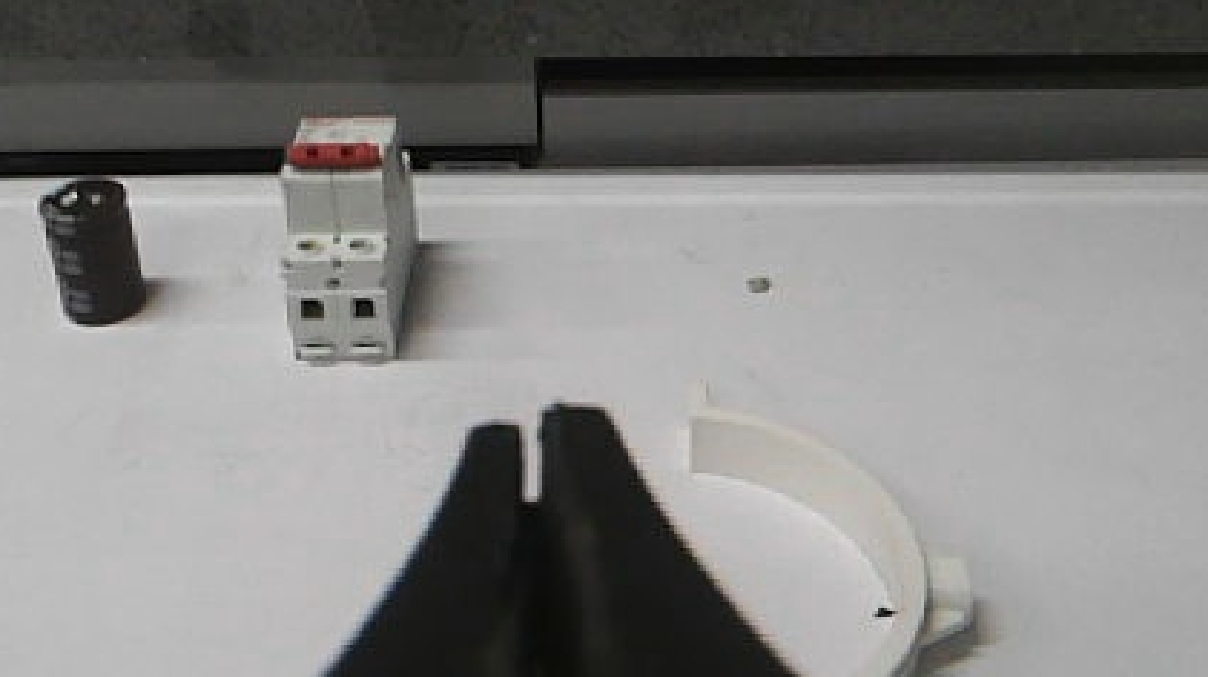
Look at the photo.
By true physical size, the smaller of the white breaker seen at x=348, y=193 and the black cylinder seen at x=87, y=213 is the black cylinder.
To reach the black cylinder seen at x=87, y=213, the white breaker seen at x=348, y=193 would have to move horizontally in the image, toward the left.
